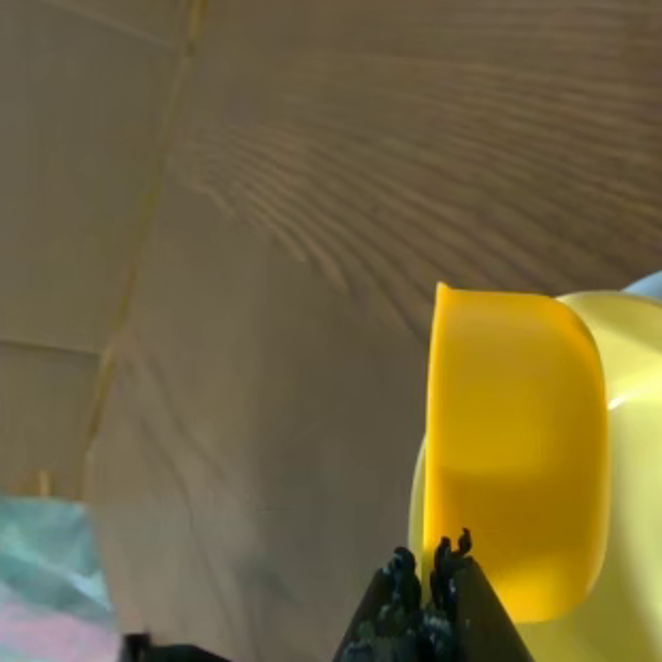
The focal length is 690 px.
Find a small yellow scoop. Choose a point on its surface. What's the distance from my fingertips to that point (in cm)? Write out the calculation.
Where the fingertips would meet: pixel (405, 622), depth ≈ 9.5 cm
Small yellow scoop: pixel (520, 454), depth ≈ 11.0 cm
Forward = object depth − fingertip depth = 11.0 − 9.5 = 1.5 cm
Right of the fingertips ≈ 1.8 cm
Down from the fingertips ≈ -2.1 cm
Total distance = √(forward² + right² + down²) = √(1.5² + 1.8² + (-2.1)²) = 3.1 cm
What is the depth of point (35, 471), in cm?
90.3
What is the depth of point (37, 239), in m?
0.797
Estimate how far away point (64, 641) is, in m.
1.022
